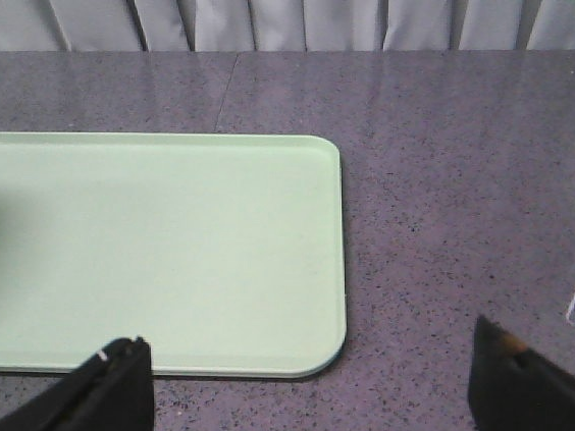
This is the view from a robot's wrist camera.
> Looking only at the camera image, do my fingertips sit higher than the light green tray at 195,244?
No.
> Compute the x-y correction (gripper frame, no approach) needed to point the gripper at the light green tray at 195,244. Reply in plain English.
Shift 8.3 cm to the left and 7.2 cm down.
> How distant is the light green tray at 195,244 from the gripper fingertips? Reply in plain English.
I'd put it at 28.1 cm.
